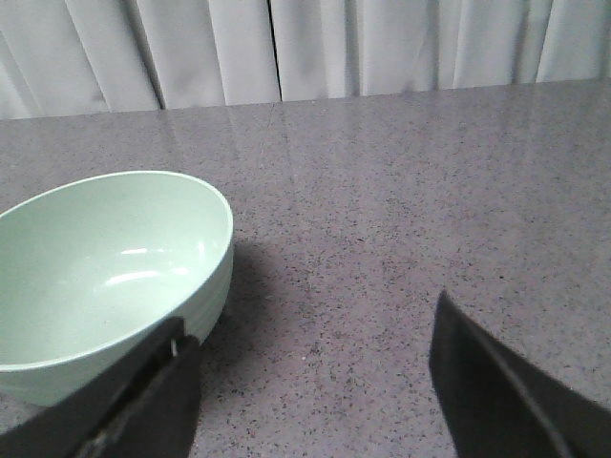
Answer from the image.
how far away is the spot at (123, 141) from the camera in this shot
Tell me briefly. -> Its depth is about 26.8 in.
Looking at this photo, what's the depth of the spot at (374, 259)? Tell me briefly. -> That's 16.8 in.
the spot at (219, 139) vs the spot at (293, 405), which is further away
Tell me briefly. -> The more distant is the spot at (219, 139).
Depth of the spot at (293, 319) from the viewer? Tell me briefly. -> I'd estimate 14.9 in.
Which one is more distant from the lens: the spot at (75, 411) or the spot at (137, 199)? Tell me briefly. -> My answer is the spot at (137, 199).
